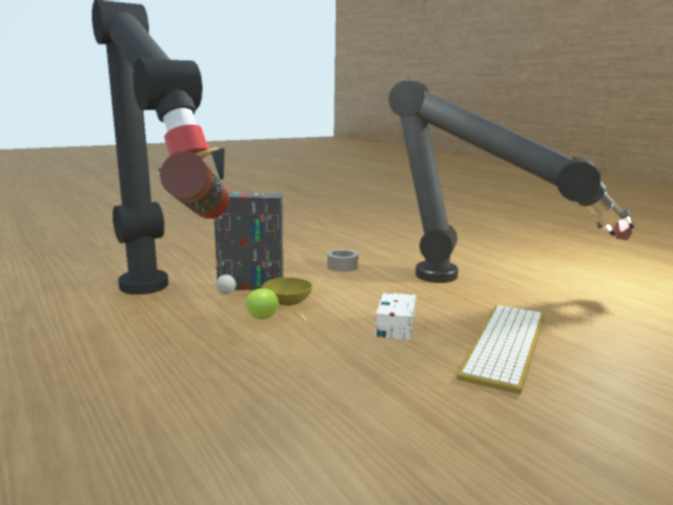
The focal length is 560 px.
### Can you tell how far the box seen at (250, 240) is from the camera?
1.60 m.

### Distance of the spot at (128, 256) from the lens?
1.60 m.

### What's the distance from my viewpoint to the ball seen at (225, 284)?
1.58 m.

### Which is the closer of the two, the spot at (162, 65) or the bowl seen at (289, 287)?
The spot at (162, 65).

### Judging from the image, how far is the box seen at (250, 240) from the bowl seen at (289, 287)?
0.18 m.

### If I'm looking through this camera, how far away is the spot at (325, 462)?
0.90 m.

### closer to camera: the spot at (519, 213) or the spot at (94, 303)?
The spot at (94, 303).

